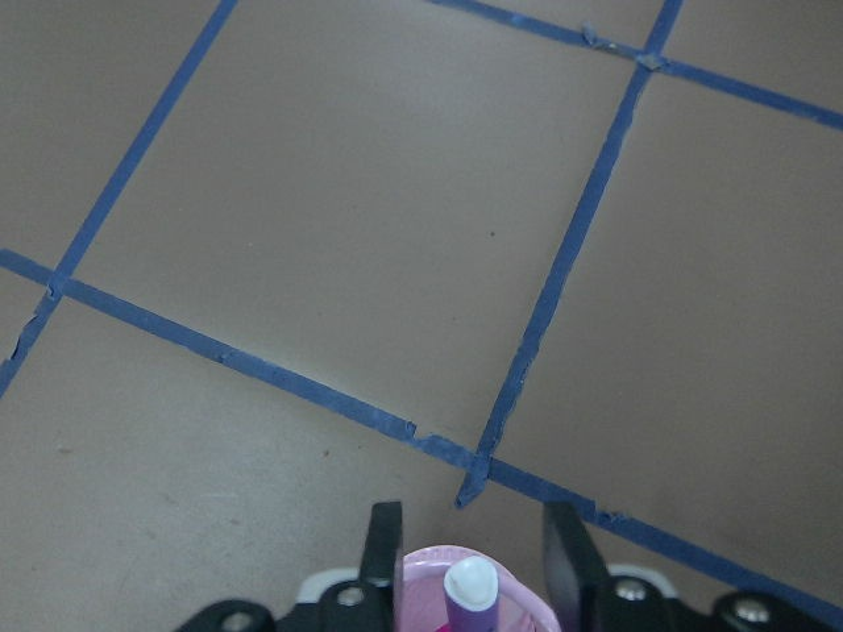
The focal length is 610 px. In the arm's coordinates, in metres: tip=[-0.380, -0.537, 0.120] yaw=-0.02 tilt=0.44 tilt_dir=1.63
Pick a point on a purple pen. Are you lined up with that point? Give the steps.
Purple pen: at (472, 578)
Where the gripper would land: (467, 530)
Gap right in the picture ≈ -0.001 m
Gap up in the picture ≈ -0.011 m
Picture right, in the arm's axes = (cos(yaw), sin(yaw)) = (cos(-0.02), sin(-0.02)) = (1.000, -0.020)
Picture up, in the arm's axes = (-sin(yaw), cos(yaw)) = (0.020, 1.000)
Move = gap right · picture right + gap up · picture up = -0.001 · (1.000, -0.020) + (-0.011) · (0.020, 1.000) = (-0.001, -0.011) m
Goal = tip + move = (-0.380, -0.537) + (-0.001, -0.011) = (-0.381, -0.548) m
Length of the move = √((-0.001)² + (-0.011)²) = 0.011 m
Lined up (within 0.02 m)? 0.011 < 0.02, so yes
